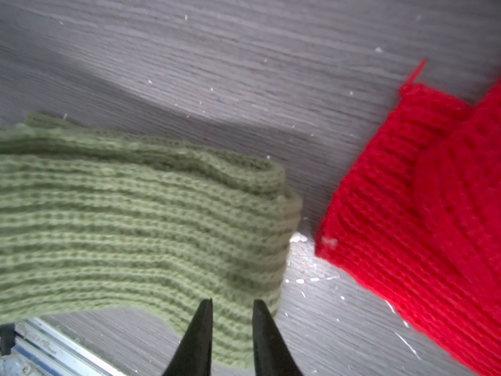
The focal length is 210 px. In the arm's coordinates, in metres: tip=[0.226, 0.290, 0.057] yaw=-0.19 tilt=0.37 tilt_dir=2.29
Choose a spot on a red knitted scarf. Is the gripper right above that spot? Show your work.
Red knitted scarf: at (451, 211)
Going straight down, the gripper lands at: (262, 254)
Offset right in the picture ≈ 0.076 m
Offset up in the picture ≈ 0.046 m
Picture right, in the arm's axes = (cos(yaw), sin(yaw)) = (cos(-0.19), sin(-0.19)) = (0.982, -0.189)
Picture up, in the arm's axes = (-sin(yaw), cos(yaw)) = (0.189, 0.982)
Move = offset right × picture right + offset up × picture up = 0.076 × (0.982, -0.189) + 0.046 × (0.189, 0.982) = (0.083, 0.031) m
New position = tip + move = (0.226, 0.290) + (0.083, 0.031) = (0.309, 0.321) m
Length of the move = √(0.083² + 0.031²) = 0.089 m
Lined up (within 0.02 m)? 0.089 ≥ 0.02, so no
